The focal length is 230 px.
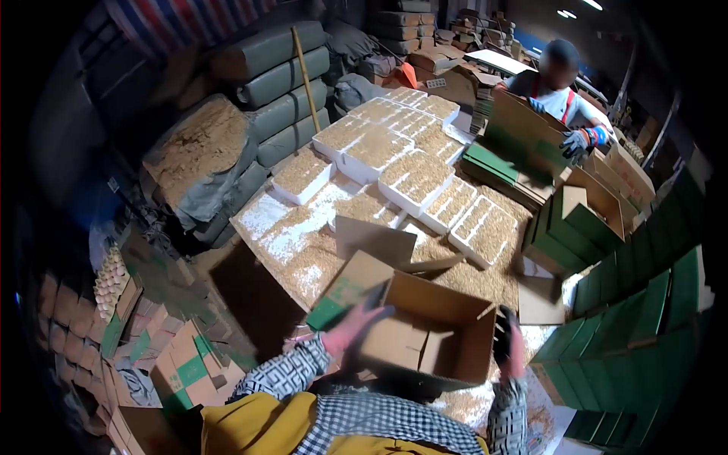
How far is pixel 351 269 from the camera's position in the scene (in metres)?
0.70

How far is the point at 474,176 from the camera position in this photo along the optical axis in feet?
3.01

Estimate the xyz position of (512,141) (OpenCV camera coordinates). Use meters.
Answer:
(0.605, -0.386, 0.771)

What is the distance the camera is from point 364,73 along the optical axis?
8.802ft

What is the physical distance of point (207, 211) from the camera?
114.0 cm

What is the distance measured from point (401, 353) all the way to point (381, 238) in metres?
0.32

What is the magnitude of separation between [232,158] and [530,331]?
1639 millimetres

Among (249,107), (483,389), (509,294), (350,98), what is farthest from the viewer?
(350,98)

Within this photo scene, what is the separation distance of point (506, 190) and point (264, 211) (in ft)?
3.36

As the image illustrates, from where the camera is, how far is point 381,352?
52.1 centimetres

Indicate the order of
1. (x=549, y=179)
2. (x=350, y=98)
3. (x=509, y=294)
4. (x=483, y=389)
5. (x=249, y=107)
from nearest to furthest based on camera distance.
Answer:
(x=483, y=389) < (x=509, y=294) < (x=549, y=179) < (x=249, y=107) < (x=350, y=98)

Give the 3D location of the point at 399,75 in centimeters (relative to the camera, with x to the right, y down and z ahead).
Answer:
(49.5, -241.5, 292.5)

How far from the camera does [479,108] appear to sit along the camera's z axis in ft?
6.26

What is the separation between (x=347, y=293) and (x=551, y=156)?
3.269 feet

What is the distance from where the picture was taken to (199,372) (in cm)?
64.1

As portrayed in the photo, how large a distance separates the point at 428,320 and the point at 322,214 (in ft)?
1.81

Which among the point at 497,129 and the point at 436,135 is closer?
the point at 497,129

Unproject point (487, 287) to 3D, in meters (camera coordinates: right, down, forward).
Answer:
(0.400, 0.176, 0.678)

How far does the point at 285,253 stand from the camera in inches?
31.95

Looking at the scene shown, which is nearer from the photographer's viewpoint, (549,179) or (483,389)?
(483,389)

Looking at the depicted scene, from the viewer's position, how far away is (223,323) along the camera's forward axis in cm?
104.1

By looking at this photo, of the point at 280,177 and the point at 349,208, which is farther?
the point at 280,177

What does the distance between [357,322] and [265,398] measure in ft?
0.73
